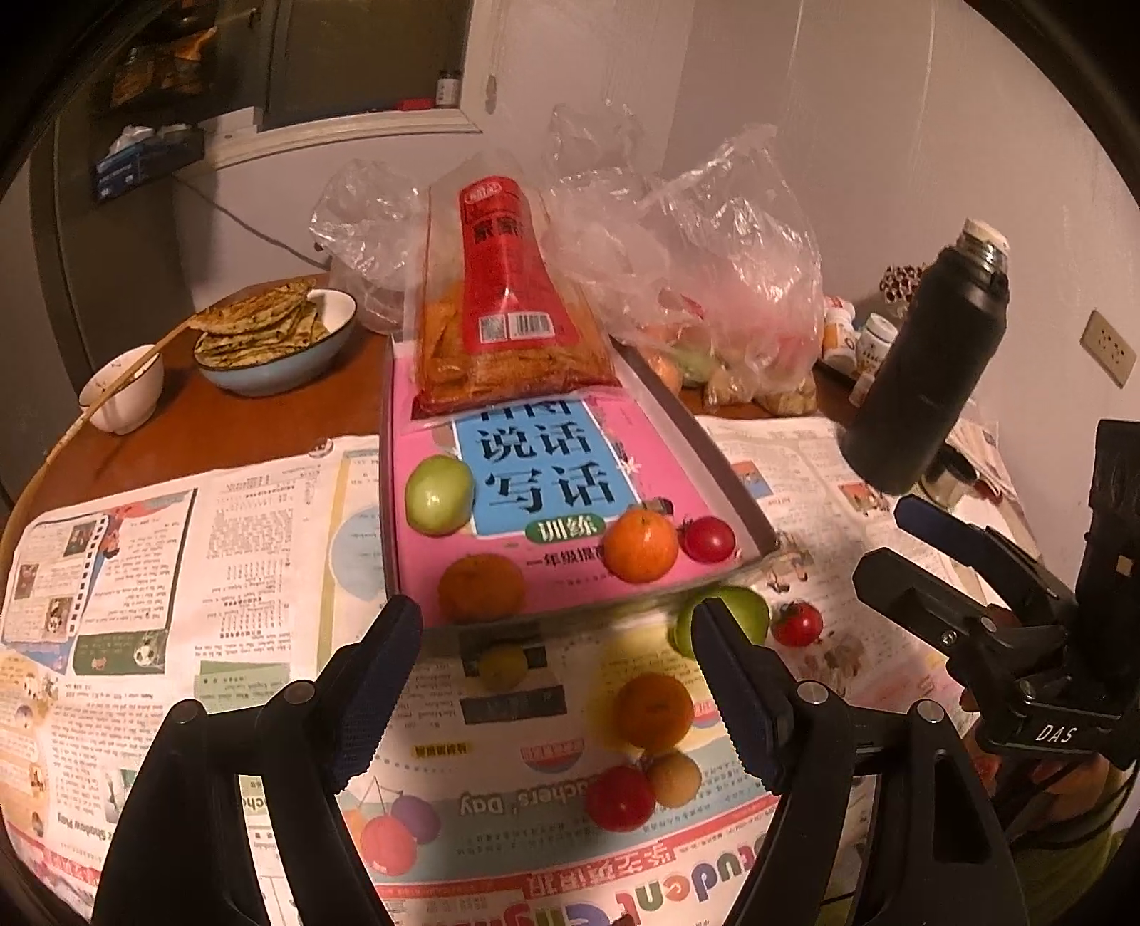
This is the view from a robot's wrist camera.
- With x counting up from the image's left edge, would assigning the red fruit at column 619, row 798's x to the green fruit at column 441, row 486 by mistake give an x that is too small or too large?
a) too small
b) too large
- b
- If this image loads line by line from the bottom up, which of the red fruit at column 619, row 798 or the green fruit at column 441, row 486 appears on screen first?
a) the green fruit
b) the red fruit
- b
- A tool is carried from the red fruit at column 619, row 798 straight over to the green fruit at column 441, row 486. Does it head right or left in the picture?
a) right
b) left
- b
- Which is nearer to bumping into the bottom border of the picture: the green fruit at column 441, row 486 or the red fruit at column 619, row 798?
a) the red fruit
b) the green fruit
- a
